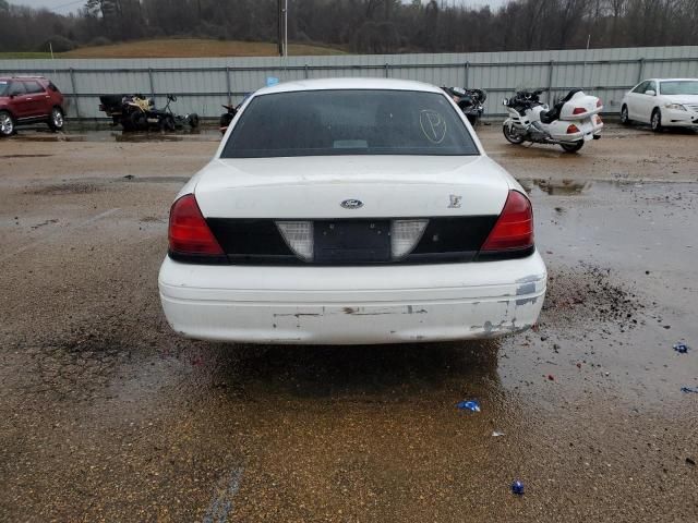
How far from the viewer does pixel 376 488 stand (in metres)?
2.26

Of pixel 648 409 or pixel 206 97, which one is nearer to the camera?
pixel 648 409

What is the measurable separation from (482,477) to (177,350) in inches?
78.1

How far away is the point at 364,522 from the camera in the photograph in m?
2.08

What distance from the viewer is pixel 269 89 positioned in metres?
3.85

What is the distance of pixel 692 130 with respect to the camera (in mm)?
16938

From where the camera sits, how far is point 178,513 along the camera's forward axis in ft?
6.97

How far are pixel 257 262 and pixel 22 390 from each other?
155cm

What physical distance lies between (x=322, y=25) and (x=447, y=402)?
83.9m

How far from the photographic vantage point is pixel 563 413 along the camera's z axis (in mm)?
2752

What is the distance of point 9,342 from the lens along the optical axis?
3582mm

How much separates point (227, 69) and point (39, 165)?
13.2 meters

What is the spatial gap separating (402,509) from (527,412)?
93 cm

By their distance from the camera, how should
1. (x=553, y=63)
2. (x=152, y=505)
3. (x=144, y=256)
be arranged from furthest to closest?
(x=553, y=63), (x=144, y=256), (x=152, y=505)

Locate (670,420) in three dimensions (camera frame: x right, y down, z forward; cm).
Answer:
(152, 75, 268)

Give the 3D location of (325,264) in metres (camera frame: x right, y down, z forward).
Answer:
(-0.11, 0.01, 2.54)

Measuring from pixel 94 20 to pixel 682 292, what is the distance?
88321mm

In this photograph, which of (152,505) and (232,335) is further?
(232,335)

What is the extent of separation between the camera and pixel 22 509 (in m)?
2.15

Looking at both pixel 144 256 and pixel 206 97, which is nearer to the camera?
pixel 144 256

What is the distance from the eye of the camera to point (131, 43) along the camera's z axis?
7719 centimetres

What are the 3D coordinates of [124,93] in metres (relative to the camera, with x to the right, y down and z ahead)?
(-9.74, -7.32, 24.56)

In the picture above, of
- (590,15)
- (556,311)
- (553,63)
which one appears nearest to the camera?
(556,311)
